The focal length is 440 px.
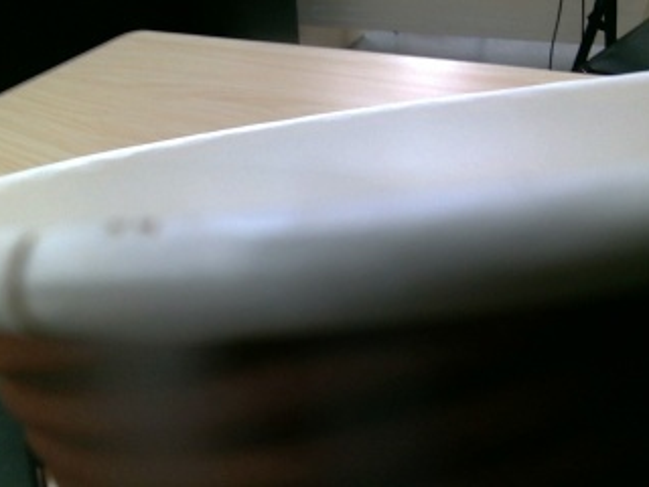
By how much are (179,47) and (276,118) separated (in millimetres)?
226

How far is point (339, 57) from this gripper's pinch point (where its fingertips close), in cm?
33.8

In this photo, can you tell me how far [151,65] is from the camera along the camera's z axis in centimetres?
45.2

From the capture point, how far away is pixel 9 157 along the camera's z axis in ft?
1.14

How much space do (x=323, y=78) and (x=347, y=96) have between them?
1.73 inches

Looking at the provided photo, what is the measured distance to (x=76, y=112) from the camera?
15.38 inches

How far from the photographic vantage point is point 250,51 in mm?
442

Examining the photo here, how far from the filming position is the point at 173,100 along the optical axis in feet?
1.25

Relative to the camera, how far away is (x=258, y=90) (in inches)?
14.61

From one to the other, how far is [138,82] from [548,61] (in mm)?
1432

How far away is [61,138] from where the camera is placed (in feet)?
1.17

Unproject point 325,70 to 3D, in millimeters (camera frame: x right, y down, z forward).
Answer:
(1, -151, 384)

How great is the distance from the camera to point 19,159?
342mm

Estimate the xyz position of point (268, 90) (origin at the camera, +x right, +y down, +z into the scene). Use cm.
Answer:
(-4.7, -12.8, 36.9)

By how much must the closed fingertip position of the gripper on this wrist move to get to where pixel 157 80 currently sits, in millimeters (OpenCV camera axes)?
(-169, -165, 307)

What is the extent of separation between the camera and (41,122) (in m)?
0.39

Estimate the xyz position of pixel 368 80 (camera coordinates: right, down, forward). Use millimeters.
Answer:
(35, -133, 357)

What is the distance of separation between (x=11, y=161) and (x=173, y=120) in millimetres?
129

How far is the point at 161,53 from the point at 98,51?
9.4 centimetres

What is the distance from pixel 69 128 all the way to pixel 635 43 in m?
0.94
